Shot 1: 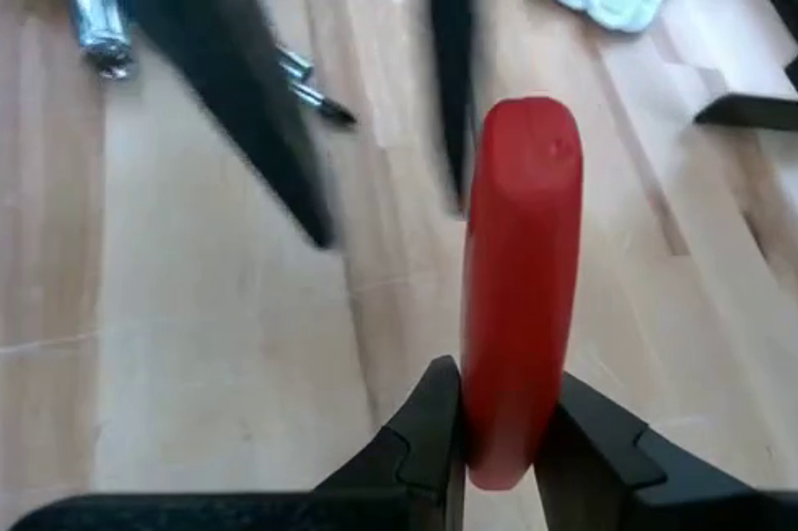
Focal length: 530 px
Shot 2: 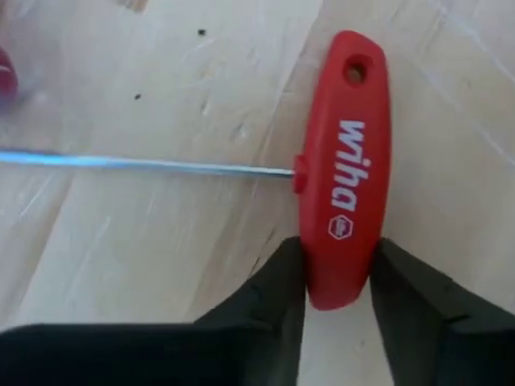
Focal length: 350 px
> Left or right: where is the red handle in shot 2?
Right.
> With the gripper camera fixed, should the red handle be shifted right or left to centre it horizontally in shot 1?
Left.
